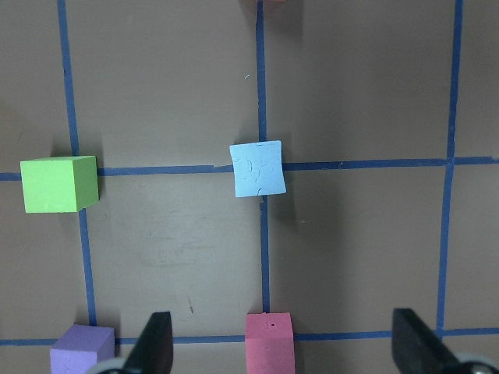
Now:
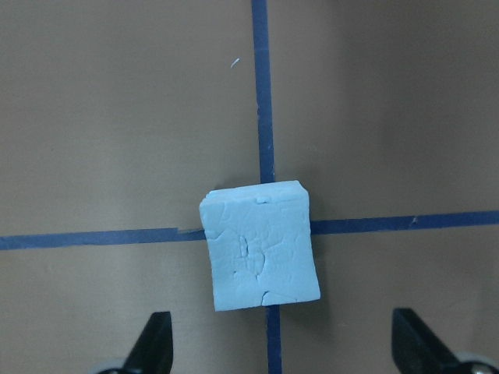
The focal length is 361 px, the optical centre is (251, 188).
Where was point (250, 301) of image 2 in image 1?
[252, 193]
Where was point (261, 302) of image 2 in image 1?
[258, 193]
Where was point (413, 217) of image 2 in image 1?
[340, 162]
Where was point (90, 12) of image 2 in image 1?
[172, 49]
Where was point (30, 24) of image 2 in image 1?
[140, 54]
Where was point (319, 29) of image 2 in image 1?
[291, 60]
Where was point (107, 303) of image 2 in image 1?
[173, 206]
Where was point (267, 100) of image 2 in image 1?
[263, 97]
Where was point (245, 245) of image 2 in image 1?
[251, 166]
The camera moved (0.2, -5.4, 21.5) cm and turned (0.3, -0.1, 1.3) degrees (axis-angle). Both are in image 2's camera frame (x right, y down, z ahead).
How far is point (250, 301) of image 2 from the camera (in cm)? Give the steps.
Match in image 1: (252, 193)
Lens distortion: small
Without the rotation = (252, 193) rotated by (-0.3, 0.1, -1.3) degrees = (253, 195)
Parallax in y = 195 - 301 = -106 px
Pixels from centre = 195 - 188 = 7 px
Depth = (focal length · move down - pixels from centre · move ahead) / parallax = (361 · (-5.4) - 7 · 21.5) / (-106) = (-1949.4 - 150.5) / (-106) = -2099.9 / (-106) = 19.8 cm
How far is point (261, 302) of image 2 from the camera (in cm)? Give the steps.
Match in image 1: (258, 193)
Lens distortion: small
Without the rotation = (258, 193) rotated by (-0.3, 0.1, -1.3) degrees = (259, 195)
Parallax in y = 195 - 302 = -107 px
Pixels from centre = 195 - 188 = 7 px
Depth = (focal length · move down - pixels from centre · move ahead) / parallax = (361 · (-5.4) - 7 · 21.5) / (-107) = (-1949.4 - 150.5) / (-107) = -2099.9 / (-107) = 19.6 cm
